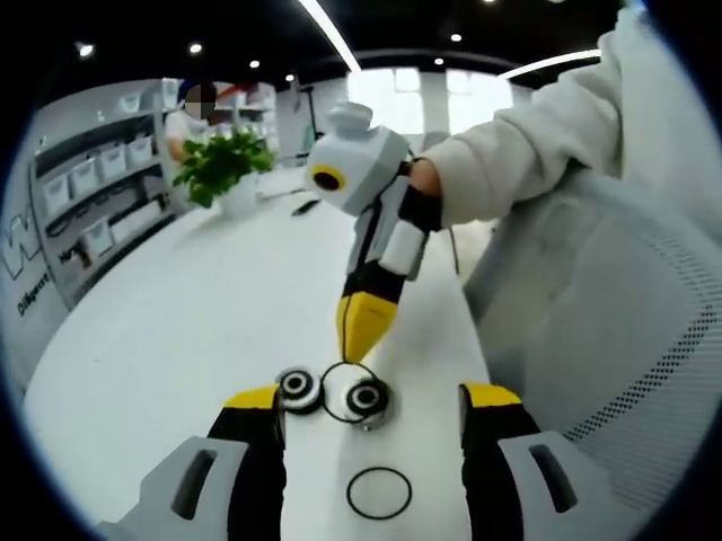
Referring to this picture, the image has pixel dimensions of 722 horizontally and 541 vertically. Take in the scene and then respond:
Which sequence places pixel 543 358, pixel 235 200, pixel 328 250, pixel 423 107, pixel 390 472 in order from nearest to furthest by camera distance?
pixel 390 472, pixel 543 358, pixel 328 250, pixel 235 200, pixel 423 107

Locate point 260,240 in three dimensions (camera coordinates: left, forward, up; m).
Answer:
(0.240, 0.493, 0.081)

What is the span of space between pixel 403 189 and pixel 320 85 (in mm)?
5735

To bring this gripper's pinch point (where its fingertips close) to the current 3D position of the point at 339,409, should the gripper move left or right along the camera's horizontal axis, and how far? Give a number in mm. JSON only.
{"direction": "left", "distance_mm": 28}

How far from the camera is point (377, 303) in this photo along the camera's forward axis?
5.95 inches

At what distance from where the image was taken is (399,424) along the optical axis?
0.530 feet

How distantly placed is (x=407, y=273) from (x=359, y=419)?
112mm

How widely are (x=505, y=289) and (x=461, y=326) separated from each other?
0.244 feet

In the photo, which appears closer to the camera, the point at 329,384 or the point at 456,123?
the point at 329,384

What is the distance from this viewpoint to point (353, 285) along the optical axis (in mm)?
183

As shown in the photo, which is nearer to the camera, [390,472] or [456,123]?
[390,472]

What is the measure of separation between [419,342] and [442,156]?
0.182 meters

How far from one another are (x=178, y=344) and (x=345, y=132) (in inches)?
12.78

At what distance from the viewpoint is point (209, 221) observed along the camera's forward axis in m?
0.750

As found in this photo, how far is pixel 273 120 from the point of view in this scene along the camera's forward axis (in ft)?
11.815

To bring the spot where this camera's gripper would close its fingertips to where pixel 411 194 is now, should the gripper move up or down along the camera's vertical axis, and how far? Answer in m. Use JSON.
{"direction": "up", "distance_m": 0.116}

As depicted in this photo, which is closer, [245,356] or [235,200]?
[245,356]

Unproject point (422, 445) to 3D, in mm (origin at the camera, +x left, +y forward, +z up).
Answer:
(-41, 144, -126)

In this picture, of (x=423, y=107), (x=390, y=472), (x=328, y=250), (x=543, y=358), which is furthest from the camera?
(x=423, y=107)

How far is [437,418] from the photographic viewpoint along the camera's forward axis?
16.1 cm

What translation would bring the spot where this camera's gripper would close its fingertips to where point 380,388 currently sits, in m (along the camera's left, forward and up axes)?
(-0.006, 0.056, -0.028)

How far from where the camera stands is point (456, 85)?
3.674 m

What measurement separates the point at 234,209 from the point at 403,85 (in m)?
5.122

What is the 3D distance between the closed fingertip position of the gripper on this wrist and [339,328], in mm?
67

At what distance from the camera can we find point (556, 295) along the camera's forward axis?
0.184m

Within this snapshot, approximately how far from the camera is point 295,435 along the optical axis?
15.7cm

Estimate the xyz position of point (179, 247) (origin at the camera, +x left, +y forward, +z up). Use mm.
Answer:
(574, 564, 90)
